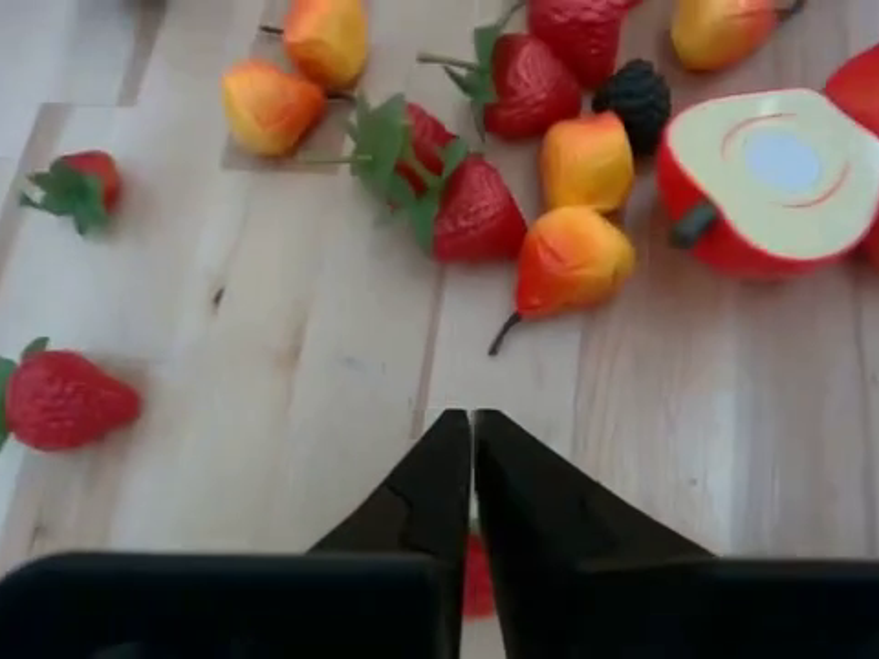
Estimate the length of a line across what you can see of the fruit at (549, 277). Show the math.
Real size ≈ 2.4 cm
Opposite edges: (527, 232), (565, 309)
Apparent size = sqrt((565 - 527)^2 + (309 - 232)^2) = 86 px
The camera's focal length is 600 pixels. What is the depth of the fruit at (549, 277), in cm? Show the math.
Depth = focal length * real size / apparent size = 600 * 2.4 / 86 = 16.7 cm
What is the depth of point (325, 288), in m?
0.20
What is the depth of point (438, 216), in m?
0.17
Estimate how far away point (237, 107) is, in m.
0.19
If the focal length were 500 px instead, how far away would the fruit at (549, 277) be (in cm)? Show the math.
Depth = focal length * real size / apparent size = 500 * 2.4 / 86 = 14.0 cm
